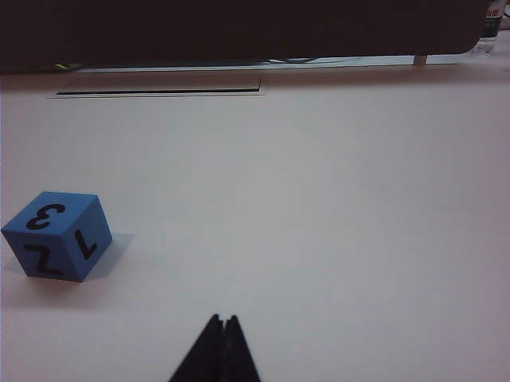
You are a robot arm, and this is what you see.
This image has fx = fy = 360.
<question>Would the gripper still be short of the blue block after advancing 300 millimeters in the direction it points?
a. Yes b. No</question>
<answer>b. No</answer>
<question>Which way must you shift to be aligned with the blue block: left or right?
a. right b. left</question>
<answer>b. left</answer>
